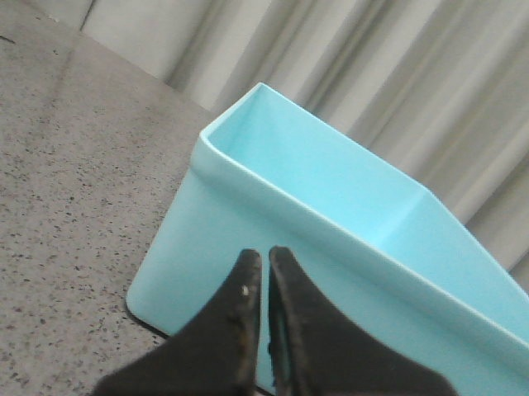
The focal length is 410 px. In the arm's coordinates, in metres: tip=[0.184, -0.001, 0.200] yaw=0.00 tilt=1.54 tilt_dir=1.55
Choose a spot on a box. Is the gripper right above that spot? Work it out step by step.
Box: pixel (330, 207)
Going straight down, the gripper lands: below the picture
Error right in the picture ~ 0.149 m
Error up in the picture ~ 0.337 m
Picture right, in the arm's axes = (cos(yaw), sin(yaw)) = (cos(0.00), sin(0.00)) = (1.000, 0.000)
Picture up, in the arm's axes = (-sin(yaw), cos(yaw)) = (0.000, 1.000)
Move = error right * picture right + error up * picture up = 0.149 * (1.000, 0.000) + 0.337 * (0.000, 1.000) = (0.149, 0.337) m
Target = tip + move = (0.184, -0.001) + (0.149, 0.337) = (0.333, 0.336) m
Length of the move = sqrt(0.149**2 + 0.337**2) = 0.368 m
Lined up (within 0.02 m)? 0.368 >= 0.02, so no
